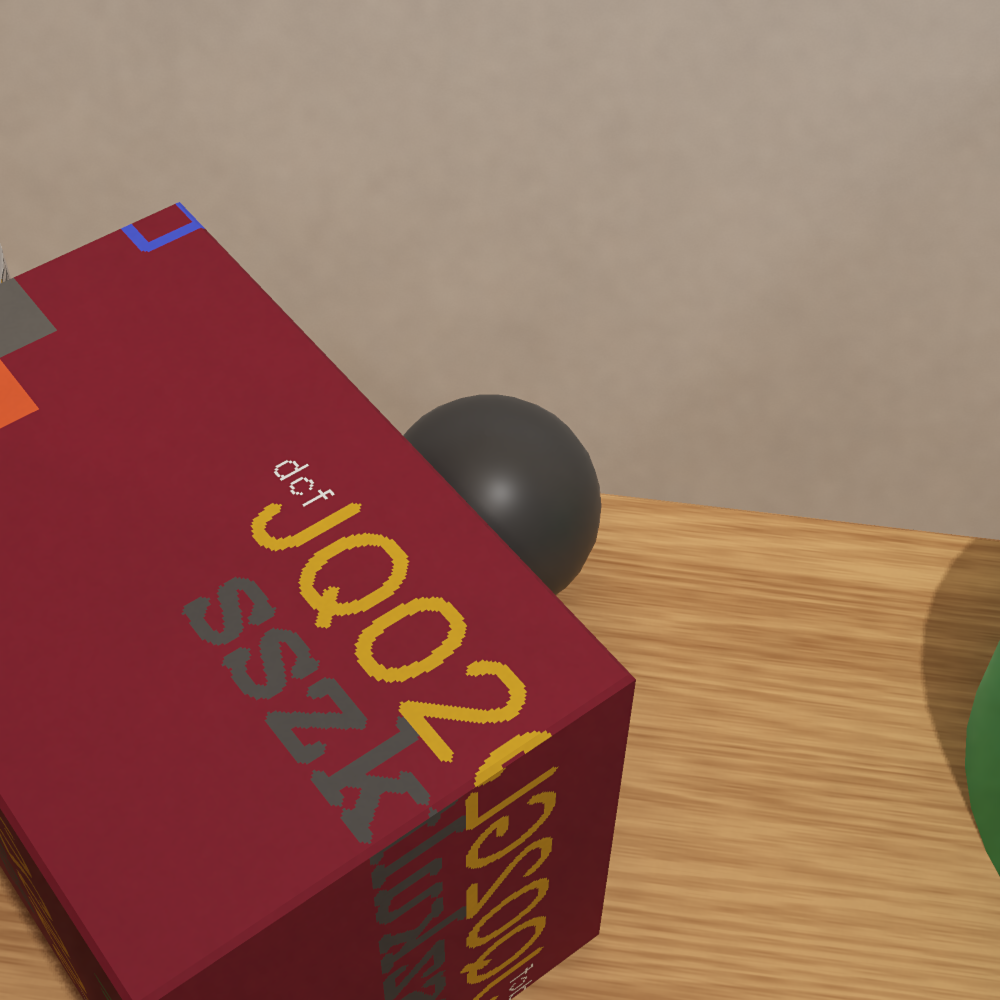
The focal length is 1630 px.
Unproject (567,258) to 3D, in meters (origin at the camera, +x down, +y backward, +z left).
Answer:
(-0.109, -0.740, -0.031)

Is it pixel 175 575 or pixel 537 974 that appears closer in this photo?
pixel 175 575

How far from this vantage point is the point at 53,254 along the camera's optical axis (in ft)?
2.574

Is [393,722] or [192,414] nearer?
[393,722]

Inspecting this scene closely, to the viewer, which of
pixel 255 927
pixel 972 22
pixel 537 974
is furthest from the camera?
pixel 972 22

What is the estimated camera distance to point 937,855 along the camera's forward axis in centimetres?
27.2

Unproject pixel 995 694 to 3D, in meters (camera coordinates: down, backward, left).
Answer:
(0.032, -0.267, -0.081)

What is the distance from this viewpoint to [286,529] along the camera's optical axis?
0.216 metres

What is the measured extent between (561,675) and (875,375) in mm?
599

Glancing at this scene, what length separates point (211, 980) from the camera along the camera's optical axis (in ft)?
0.596

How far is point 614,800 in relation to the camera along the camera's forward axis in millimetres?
226

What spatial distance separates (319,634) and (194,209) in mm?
576

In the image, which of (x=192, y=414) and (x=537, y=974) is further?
(x=537, y=974)

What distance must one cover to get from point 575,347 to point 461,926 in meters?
0.580

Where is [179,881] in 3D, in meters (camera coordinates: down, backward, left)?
(0.043, -0.184, 0.036)

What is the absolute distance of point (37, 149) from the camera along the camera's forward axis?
28.89 inches

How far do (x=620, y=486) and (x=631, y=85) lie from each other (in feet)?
0.837

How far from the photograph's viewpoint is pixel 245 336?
9.35 inches

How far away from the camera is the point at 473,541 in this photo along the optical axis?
215 mm

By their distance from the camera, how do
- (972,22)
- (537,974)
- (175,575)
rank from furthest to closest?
(972,22) → (537,974) → (175,575)

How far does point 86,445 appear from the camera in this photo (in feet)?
0.736

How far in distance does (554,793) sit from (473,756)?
0.78 inches
